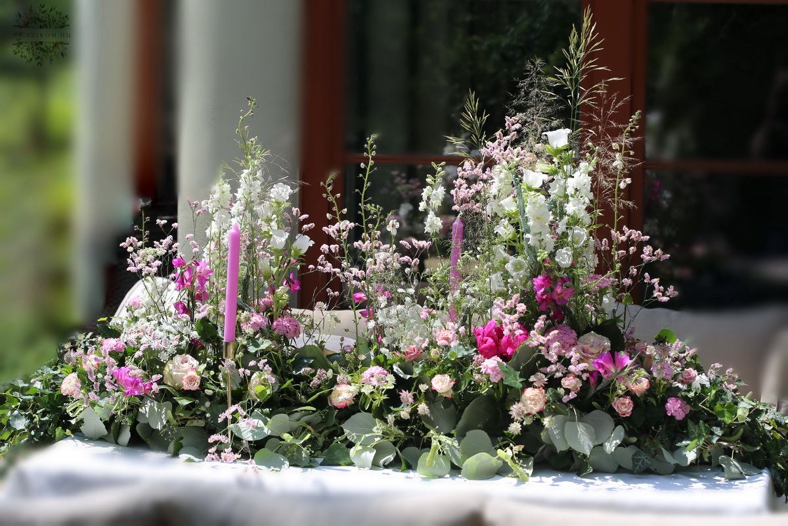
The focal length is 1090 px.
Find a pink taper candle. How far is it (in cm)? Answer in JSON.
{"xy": [232, 281], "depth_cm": 217.5}
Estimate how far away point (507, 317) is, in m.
2.211
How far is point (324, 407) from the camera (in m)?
2.364
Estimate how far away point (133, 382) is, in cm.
226.9
